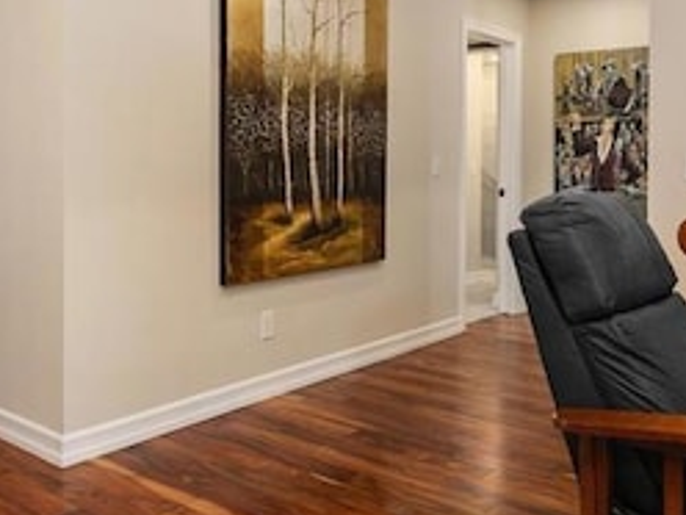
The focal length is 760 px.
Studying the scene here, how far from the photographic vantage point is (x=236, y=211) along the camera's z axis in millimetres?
3346

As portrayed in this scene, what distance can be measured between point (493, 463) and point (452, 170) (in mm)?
2383

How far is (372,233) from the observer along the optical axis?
13.8ft

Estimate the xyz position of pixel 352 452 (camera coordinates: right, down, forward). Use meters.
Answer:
(0.02, 0.74, 3.03)

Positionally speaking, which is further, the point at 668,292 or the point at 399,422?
the point at 399,422

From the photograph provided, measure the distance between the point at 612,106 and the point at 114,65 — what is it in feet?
13.0

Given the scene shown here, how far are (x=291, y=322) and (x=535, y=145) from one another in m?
2.97

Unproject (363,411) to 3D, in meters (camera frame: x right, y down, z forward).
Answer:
(0.07, 0.68, 3.54)

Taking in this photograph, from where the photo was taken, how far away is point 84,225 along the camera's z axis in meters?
2.76

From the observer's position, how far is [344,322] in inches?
163

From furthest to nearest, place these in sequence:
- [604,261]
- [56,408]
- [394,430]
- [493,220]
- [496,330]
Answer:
[493,220], [496,330], [394,430], [56,408], [604,261]

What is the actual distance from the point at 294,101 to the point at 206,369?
4.34ft

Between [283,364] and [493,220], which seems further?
[493,220]

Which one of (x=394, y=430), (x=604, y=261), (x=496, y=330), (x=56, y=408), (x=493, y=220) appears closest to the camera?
(x=604, y=261)

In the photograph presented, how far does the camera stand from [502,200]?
598 centimetres

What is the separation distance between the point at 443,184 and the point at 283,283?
162 centimetres

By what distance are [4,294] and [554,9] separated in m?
4.59

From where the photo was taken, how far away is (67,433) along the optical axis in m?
2.77

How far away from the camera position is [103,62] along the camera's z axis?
9.09 feet

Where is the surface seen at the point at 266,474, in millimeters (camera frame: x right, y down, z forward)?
(-287, 762, 2776)

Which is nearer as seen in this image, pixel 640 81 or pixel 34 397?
pixel 34 397

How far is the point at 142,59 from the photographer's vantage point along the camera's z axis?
2.92 metres

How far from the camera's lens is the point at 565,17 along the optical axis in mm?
5787
